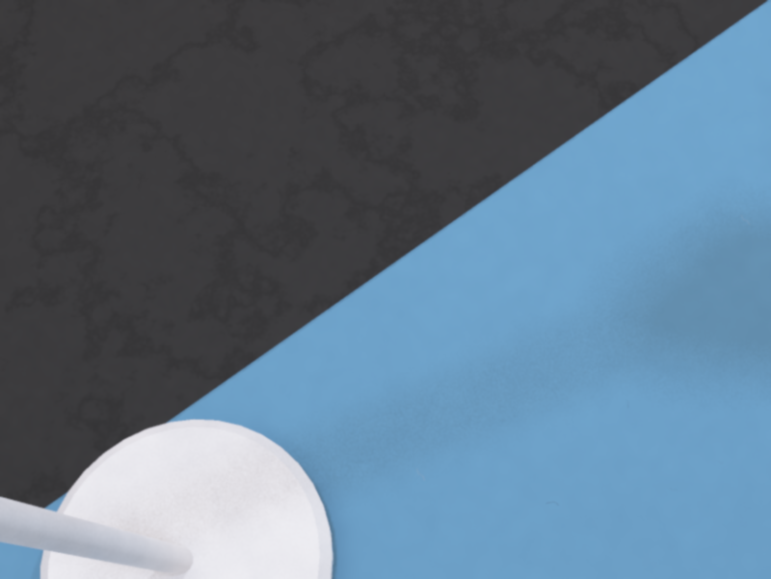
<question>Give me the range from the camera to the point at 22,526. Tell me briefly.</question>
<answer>0.265 metres from the camera.</answer>
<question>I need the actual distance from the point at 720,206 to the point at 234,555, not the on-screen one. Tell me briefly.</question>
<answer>Roughly 0.298 metres.</answer>
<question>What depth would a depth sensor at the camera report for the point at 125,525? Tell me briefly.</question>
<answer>0.396 metres from the camera.</answer>
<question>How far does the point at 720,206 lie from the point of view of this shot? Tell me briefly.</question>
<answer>Estimated at 0.481 metres.</answer>
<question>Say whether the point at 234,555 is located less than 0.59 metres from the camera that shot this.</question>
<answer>Yes.</answer>
